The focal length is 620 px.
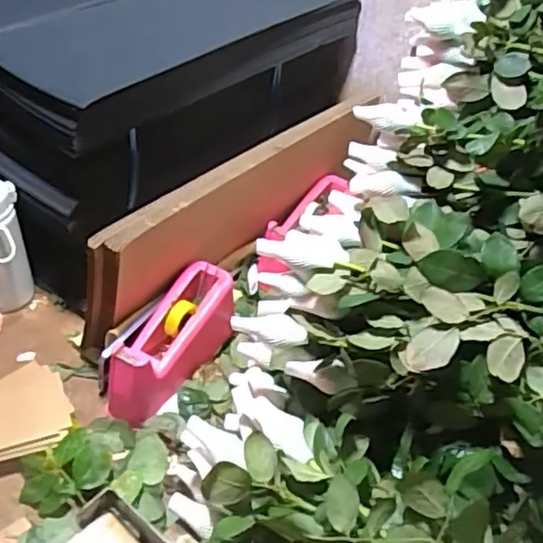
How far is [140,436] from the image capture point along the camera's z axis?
2.388 ft

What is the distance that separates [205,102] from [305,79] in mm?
213

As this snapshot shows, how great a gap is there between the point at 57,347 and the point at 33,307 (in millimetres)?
85

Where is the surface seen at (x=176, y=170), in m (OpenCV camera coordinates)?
(-0.130, -0.140, 0.838)

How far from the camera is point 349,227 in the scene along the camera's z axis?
712mm

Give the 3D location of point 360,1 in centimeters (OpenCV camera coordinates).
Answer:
(14.5, -43.9, 96.5)

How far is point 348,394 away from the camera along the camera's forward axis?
2.126ft

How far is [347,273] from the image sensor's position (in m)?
0.63

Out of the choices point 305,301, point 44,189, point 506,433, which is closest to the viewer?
point 506,433

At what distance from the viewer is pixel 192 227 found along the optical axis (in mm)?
768

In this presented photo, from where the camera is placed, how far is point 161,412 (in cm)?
74.9

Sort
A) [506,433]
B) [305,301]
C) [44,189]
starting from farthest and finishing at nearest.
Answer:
[44,189] > [305,301] > [506,433]

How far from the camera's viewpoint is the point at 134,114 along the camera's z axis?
72.1 centimetres

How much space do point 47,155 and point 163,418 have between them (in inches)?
13.57

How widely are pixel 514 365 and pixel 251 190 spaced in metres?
0.40

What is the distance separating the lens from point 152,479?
69.9cm

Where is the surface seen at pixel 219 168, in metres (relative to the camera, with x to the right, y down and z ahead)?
(-0.064, -0.128, 0.756)

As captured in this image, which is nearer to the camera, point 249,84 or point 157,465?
point 157,465

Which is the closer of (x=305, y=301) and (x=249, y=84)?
(x=305, y=301)

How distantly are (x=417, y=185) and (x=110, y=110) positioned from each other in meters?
0.36

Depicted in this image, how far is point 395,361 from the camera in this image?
606 millimetres

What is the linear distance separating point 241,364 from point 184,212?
0.22 metres

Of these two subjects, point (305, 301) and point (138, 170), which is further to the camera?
point (138, 170)
